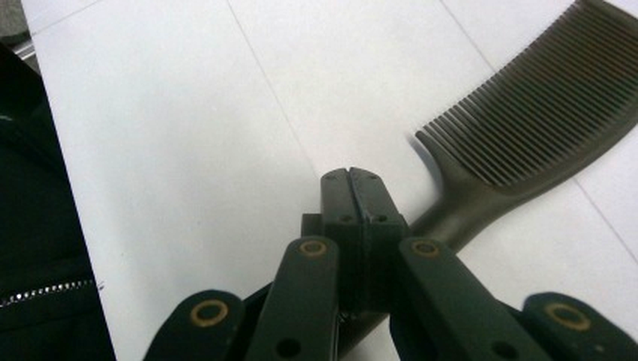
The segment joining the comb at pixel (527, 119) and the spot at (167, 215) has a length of sixteen centimetres.
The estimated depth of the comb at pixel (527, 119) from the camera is thirteen centimetres.
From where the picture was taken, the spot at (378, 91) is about fifteen centimetres away.
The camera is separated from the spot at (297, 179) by fourteen centimetres.
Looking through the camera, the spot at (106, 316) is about fourteen centimetres away.
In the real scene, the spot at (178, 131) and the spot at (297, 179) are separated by six centimetres, point to point.
